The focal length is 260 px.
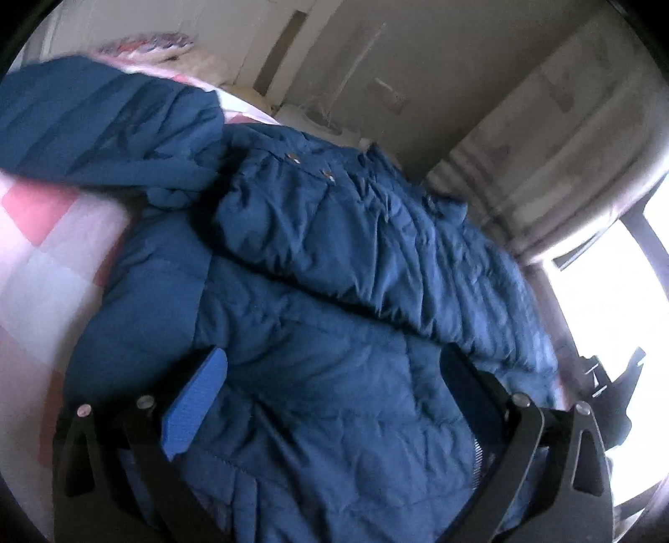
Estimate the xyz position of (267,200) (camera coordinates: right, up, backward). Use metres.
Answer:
(-0.037, 0.044, -0.140)

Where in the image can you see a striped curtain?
(544, 146)

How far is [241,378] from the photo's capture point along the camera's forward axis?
0.109m

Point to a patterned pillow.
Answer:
(146, 42)

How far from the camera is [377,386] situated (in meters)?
0.141

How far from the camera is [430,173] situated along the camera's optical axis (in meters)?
0.841

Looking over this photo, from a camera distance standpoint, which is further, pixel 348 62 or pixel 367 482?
pixel 348 62

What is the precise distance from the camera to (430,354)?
6.83 inches

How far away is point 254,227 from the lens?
0.435 ft

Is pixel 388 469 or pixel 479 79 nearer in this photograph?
pixel 388 469

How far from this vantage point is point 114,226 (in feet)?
0.379

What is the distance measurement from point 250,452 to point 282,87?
101.1 cm

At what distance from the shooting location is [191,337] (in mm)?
107

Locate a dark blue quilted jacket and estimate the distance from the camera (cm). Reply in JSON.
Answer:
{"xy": [335, 418], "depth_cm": 11.4}

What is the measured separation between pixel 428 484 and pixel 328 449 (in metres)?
0.075

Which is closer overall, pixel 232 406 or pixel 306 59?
pixel 232 406

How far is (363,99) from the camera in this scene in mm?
810

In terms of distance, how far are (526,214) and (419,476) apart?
75.0 centimetres

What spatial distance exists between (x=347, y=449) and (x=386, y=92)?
1061 millimetres

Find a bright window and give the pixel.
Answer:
(619, 293)

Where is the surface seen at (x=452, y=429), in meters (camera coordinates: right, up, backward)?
(0.084, -0.107, -0.143)
